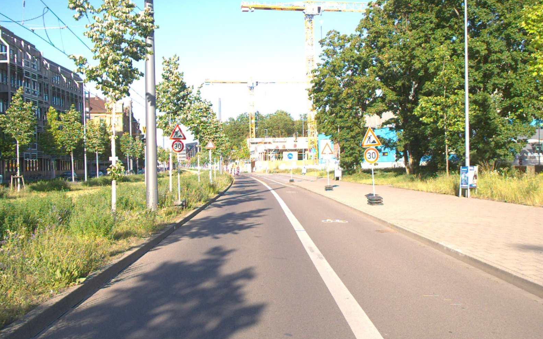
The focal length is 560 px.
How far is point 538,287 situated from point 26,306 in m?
6.04

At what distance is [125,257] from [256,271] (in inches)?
82.7

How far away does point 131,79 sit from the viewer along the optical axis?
545 inches

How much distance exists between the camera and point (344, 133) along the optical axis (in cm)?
5169

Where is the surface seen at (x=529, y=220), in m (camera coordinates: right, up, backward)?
(6.39, -1.20, -13.78)

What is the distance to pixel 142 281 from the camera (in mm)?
7620

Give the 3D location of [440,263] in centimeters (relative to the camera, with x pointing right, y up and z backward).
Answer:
(280, -149, -924)

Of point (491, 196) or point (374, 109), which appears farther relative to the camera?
point (374, 109)

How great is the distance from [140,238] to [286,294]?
16.8 feet

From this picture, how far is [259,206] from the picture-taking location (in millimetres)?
22223

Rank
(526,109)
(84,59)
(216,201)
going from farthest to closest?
(526,109), (216,201), (84,59)

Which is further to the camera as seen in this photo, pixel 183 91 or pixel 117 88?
pixel 183 91

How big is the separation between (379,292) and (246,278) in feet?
6.25

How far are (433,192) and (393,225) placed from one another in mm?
13422

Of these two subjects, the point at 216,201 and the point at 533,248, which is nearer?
the point at 533,248

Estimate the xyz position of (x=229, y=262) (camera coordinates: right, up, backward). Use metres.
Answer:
(-0.68, -1.45, -9.07)

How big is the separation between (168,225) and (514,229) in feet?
26.7

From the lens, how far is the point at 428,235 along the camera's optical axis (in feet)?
39.5

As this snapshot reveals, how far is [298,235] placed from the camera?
12.8 meters

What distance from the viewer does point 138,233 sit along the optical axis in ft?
39.1

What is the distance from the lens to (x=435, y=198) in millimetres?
23058

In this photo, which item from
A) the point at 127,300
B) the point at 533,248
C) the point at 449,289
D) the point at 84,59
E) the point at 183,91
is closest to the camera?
the point at 127,300

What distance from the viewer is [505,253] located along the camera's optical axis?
927 cm
